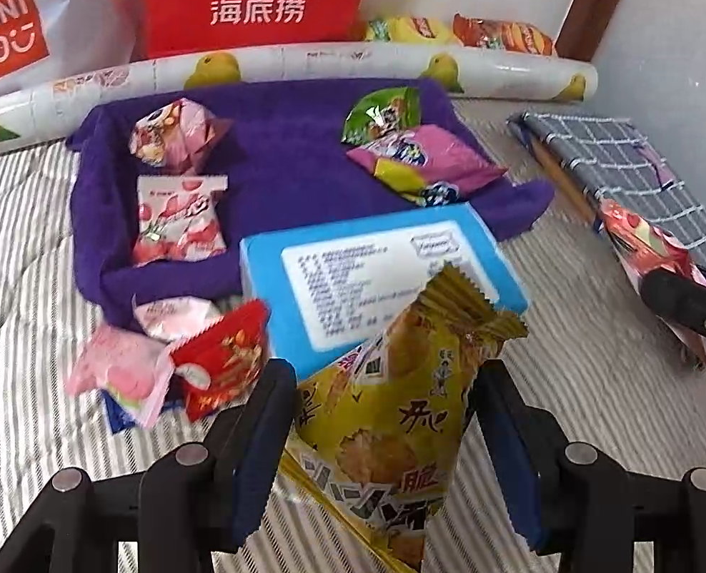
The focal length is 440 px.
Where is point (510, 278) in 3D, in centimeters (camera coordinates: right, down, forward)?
(9.8, -0.4, 26.1)

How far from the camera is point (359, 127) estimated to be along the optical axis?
386mm

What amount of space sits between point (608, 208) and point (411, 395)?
0.121 meters

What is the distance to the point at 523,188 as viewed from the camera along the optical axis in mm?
343

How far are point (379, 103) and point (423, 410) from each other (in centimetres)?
33.8

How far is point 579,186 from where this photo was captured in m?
0.405

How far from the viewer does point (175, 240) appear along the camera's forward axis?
280 millimetres

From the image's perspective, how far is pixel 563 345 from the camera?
12.16 inches

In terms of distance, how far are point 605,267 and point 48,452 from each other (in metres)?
0.470

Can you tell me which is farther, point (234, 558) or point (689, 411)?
point (689, 411)

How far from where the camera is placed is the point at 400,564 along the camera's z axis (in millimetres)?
107

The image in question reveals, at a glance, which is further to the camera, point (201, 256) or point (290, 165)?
point (290, 165)

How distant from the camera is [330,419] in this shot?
0.102 metres

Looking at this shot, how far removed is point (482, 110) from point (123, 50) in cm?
42.7

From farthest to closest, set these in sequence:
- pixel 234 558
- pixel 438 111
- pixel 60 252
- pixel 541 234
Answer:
pixel 438 111
pixel 541 234
pixel 60 252
pixel 234 558

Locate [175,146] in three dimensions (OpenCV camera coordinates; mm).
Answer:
(-140, -107, 311)

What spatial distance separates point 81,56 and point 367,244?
1.086ft

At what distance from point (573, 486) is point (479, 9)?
706 mm

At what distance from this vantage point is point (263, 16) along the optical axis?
376 mm

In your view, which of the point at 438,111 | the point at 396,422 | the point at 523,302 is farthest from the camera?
the point at 438,111

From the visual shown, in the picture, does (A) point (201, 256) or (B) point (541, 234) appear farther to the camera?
(B) point (541, 234)

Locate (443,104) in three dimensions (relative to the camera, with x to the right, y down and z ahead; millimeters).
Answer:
(91, -186, 414)

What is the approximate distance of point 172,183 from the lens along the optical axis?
0.985 feet
